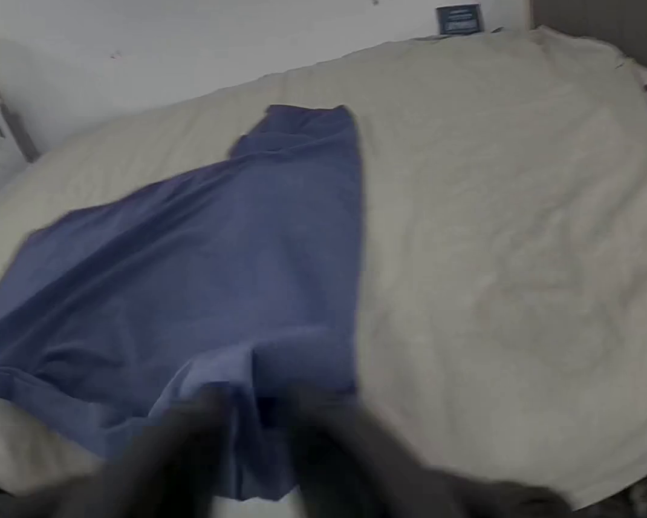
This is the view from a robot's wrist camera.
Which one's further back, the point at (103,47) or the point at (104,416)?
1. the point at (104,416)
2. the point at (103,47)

2

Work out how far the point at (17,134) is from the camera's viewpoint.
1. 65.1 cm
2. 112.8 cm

2

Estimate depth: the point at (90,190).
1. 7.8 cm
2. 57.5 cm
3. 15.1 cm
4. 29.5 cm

2

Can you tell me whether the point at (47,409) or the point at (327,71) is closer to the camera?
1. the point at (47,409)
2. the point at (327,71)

1

